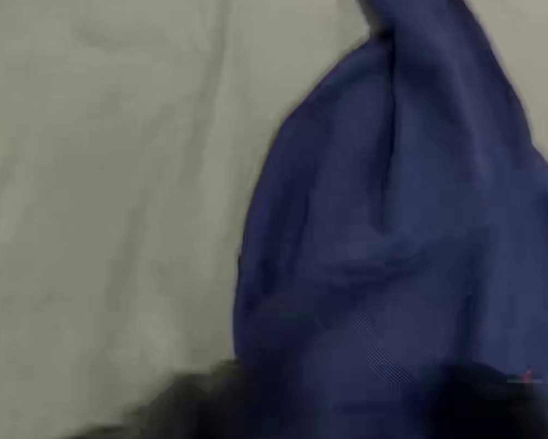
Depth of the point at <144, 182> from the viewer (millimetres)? Looks like 145 mm.
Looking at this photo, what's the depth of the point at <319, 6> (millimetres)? Looks like 215 mm.
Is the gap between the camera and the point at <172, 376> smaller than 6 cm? No
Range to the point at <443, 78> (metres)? Estimated at 0.169 m.
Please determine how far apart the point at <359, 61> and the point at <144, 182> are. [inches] About 6.0 in apart.
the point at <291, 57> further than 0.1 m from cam Yes
